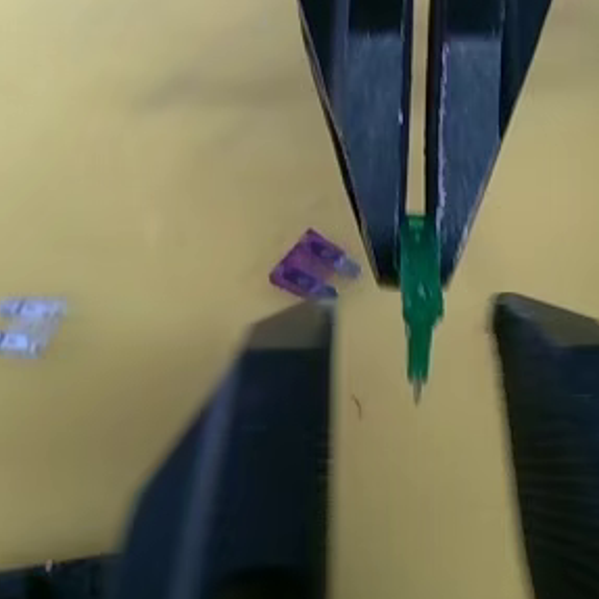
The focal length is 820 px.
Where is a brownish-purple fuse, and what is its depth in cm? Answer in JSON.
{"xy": [312, 266], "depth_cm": 22.1}
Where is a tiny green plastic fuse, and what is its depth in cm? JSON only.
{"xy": [418, 305], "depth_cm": 10.1}
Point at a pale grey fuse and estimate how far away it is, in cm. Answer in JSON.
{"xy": [17, 328], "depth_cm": 21.8}
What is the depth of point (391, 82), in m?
0.102
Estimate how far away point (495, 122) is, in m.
0.101
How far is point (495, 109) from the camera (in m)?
0.102
